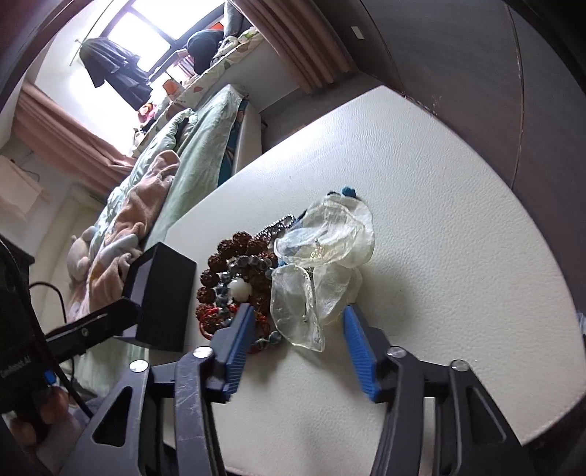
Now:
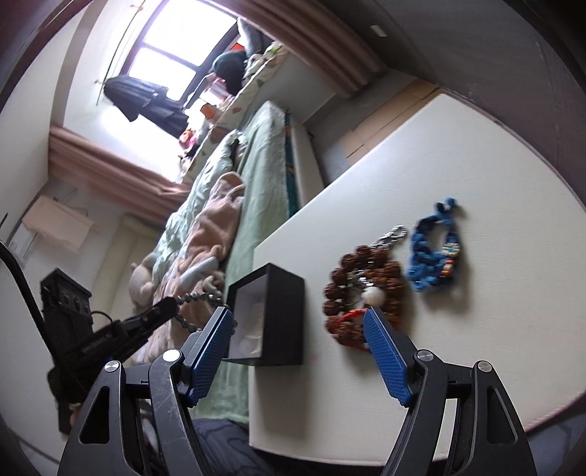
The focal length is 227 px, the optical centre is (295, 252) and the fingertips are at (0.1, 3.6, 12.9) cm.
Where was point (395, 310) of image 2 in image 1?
[259, 306]
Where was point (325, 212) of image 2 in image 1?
[229, 196]
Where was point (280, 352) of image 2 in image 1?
[158, 333]
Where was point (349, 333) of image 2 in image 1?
[213, 324]
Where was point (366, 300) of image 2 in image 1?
[231, 291]
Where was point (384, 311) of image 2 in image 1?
[251, 305]
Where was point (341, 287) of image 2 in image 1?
[218, 274]
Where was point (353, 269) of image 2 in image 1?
[231, 257]
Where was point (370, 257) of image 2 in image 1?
[246, 246]
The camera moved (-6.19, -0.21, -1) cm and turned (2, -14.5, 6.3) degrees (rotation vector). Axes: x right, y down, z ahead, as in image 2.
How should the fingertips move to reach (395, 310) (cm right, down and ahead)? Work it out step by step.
Same point in image 1: (259, 306)
Lens distortion: too large to triangulate
Depth ≈ 16.4 cm
Right of the camera ≈ 8.0 cm
Down from the camera ≈ 4.6 cm
Offset = (right, down, depth) - fingertips = (8.0, 4.6, 16.4) - (0.1, 3.6, 12.9) = (7.9, 1.0, 3.5) cm
Between the fingers? no
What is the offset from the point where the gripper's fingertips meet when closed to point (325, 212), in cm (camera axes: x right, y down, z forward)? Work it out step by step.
Same point in image 1: (229, 196)
Lens distortion: too large to triangulate
Depth ≈ 31.3 cm
Right of the camera = (x - centre x) × depth / focal length = (325 - 295) × 31.3 / 227 = 4.1 cm
Down from the camera = (y - centre y) × depth / focal length = (212 - 252) × 31.3 / 227 = -5.5 cm
Offset = (right, down, depth) - fingertips = (4.1, -5.5, 31.3) - (0.1, 3.6, 12.9) = (4.0, -9.1, 18.4) cm
Between the fingers? no
